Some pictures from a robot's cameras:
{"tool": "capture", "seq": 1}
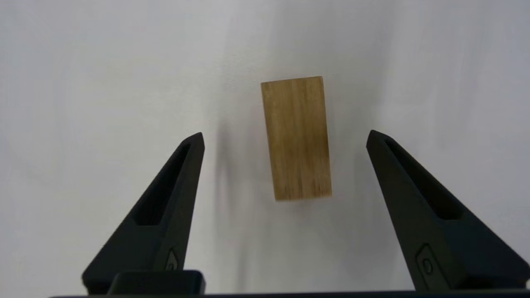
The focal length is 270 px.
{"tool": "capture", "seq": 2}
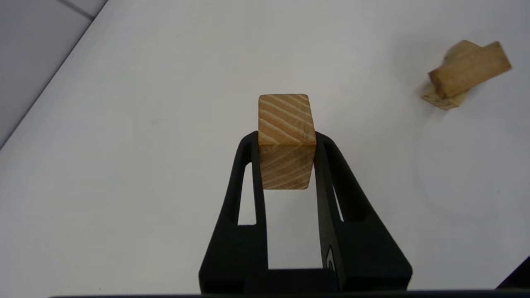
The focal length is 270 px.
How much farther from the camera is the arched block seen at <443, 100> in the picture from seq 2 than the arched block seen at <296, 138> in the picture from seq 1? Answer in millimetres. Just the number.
146
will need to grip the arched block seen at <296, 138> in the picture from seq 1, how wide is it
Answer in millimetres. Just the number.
27
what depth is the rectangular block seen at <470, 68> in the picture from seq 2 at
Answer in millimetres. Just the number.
243
